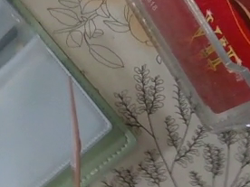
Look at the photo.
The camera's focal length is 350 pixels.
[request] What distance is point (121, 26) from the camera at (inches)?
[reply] Somewhere near 7.5 in.
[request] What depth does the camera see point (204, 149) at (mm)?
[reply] It's 187 mm away.
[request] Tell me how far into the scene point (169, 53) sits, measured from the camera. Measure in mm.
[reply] Depth: 187 mm.
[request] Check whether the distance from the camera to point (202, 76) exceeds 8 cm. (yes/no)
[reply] Yes
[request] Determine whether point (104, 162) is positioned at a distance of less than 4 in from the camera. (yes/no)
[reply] No
